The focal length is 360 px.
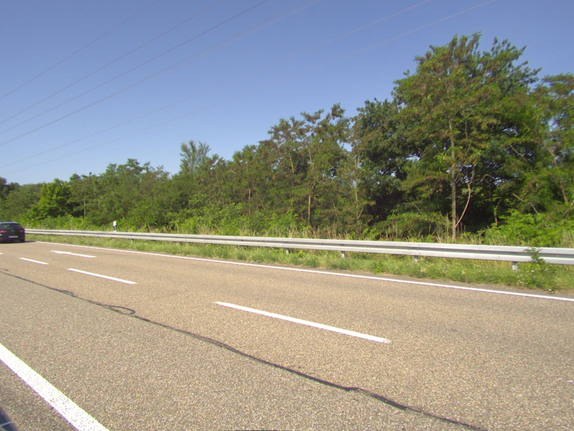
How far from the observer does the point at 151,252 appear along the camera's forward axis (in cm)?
1528

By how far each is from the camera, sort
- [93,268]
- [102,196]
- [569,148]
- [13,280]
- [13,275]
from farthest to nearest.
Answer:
[102,196], [569,148], [93,268], [13,275], [13,280]

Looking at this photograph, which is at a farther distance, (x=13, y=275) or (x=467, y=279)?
(x=13, y=275)

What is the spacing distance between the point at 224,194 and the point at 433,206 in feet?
43.9

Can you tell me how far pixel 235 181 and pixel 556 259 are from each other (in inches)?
995

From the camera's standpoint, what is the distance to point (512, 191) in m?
22.4

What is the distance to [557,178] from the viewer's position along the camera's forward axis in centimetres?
1732

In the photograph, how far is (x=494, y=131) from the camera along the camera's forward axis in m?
18.5

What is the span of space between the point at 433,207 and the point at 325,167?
6102mm

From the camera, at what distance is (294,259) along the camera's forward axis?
10731 millimetres

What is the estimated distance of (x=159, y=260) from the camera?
12.6m

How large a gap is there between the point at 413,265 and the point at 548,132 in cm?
1255

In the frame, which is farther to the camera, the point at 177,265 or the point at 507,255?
the point at 177,265

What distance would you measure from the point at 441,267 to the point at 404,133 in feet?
44.9

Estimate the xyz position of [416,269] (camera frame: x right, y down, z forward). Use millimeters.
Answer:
(2969, 1202, 8520)

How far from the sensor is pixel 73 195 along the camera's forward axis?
134ft

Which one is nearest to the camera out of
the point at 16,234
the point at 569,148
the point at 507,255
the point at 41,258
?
the point at 507,255

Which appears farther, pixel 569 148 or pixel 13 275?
pixel 569 148

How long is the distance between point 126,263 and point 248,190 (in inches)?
578

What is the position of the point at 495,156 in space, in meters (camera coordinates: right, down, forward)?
(10.55, -2.94, 19.08)

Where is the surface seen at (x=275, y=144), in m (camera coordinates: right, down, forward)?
(-0.80, -4.61, 24.04)

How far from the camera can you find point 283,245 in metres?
11.4

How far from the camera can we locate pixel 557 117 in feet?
59.7
